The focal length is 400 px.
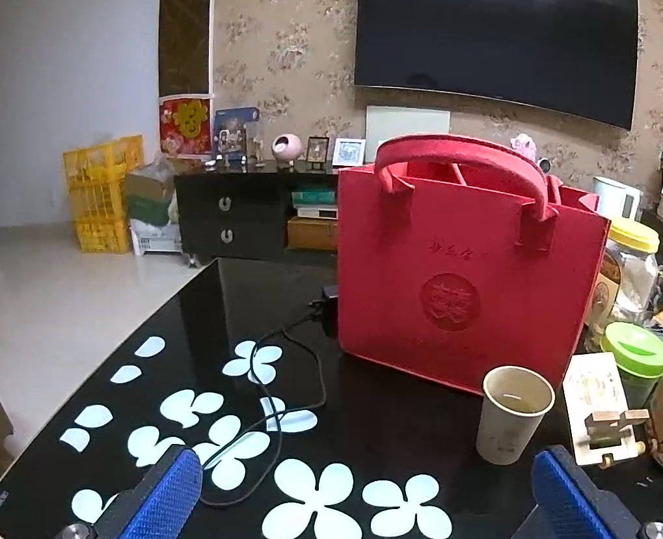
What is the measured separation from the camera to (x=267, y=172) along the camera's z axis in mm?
1569

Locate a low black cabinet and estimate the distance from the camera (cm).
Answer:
[231,219], 166.1 cm

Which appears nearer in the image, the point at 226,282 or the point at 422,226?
the point at 422,226

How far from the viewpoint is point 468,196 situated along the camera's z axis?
0.387m

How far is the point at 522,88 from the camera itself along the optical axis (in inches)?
58.43

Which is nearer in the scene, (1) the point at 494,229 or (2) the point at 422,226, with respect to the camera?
(1) the point at 494,229

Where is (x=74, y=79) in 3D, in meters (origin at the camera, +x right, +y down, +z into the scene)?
(-1.701, -1.319, 2.039)

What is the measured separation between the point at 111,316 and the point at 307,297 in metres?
1.172

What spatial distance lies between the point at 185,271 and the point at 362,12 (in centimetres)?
143.2

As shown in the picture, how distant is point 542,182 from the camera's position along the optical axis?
25.6cm

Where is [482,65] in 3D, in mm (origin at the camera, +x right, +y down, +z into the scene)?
(618, -909, 1493)

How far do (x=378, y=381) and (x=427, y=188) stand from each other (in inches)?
9.77

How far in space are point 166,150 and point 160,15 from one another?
825mm

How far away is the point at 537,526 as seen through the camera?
0.277 metres

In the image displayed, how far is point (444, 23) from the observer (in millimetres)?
1464

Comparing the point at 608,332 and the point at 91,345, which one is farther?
the point at 91,345

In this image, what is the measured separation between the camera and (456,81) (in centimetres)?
155.4

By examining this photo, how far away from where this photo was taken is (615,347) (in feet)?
1.327
